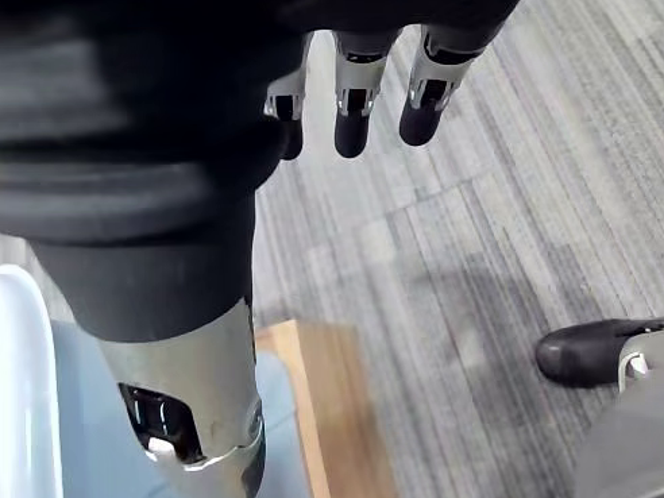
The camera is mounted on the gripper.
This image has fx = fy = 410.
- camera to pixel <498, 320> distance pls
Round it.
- Looks like 57 cm.
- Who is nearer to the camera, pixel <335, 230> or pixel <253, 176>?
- I'd say pixel <253, 176>.
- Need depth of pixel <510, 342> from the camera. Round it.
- 56 cm, roughly.
